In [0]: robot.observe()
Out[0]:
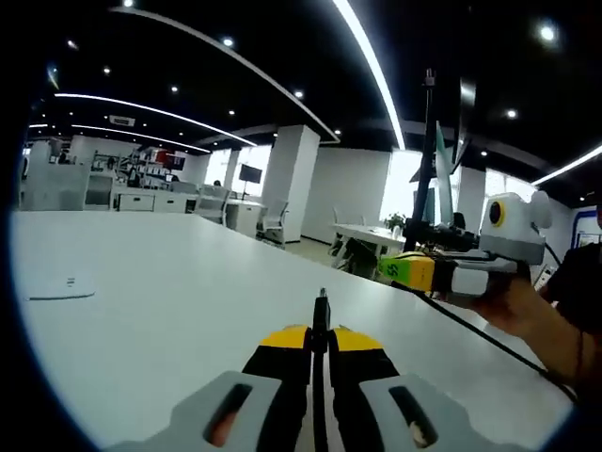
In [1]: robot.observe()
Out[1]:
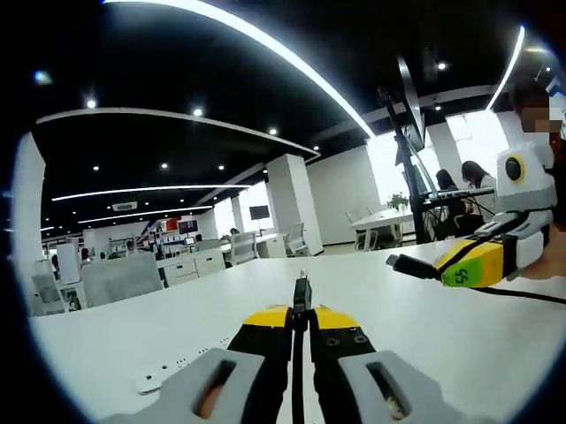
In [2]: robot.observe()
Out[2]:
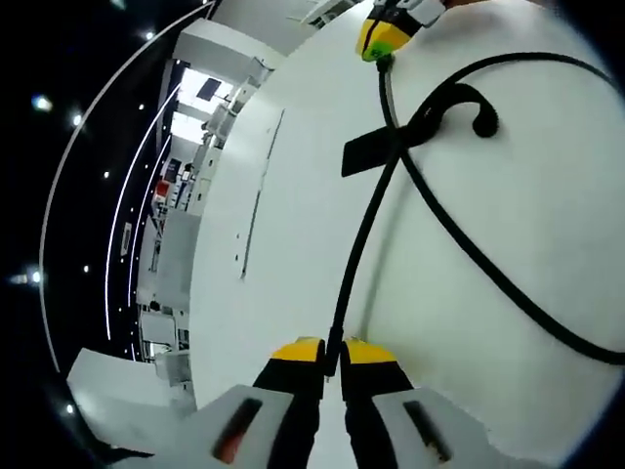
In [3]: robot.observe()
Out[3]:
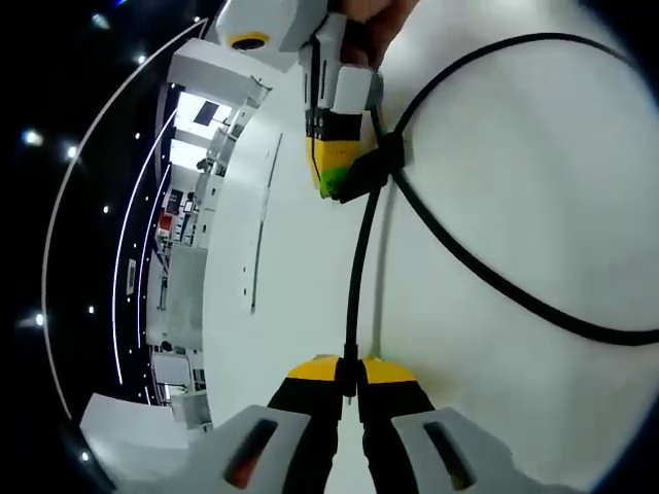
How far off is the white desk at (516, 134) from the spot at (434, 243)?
0.3 feet

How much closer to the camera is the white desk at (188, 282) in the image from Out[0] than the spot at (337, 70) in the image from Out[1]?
6.1 feet

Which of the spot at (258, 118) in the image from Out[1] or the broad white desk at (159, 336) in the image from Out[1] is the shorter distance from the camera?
the broad white desk at (159, 336) in the image from Out[1]

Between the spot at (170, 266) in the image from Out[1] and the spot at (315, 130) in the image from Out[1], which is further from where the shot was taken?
the spot at (315, 130) in the image from Out[1]

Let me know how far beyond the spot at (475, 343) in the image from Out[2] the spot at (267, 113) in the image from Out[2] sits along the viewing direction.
1.1 feet

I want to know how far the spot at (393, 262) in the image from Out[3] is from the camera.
0.4 feet

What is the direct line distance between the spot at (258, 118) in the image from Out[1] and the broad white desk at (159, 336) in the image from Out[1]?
11.8 feet

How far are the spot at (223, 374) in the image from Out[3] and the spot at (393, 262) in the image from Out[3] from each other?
1.6 feet

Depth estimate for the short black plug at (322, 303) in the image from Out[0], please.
0.4 feet

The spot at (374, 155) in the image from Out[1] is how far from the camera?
14.6 feet

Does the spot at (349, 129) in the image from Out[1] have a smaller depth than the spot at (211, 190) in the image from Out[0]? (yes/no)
no

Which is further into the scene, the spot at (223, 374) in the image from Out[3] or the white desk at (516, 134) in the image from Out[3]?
the spot at (223, 374) in the image from Out[3]

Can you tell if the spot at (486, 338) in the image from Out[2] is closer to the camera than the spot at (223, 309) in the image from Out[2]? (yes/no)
yes

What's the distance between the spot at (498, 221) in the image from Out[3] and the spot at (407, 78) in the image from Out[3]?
0.5 feet

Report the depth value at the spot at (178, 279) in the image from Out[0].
0.7 feet

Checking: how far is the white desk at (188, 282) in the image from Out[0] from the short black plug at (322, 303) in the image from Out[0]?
0.7 feet

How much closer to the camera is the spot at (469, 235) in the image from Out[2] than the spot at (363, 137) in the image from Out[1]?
14.2 feet

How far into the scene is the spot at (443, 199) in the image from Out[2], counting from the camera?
0.3 feet

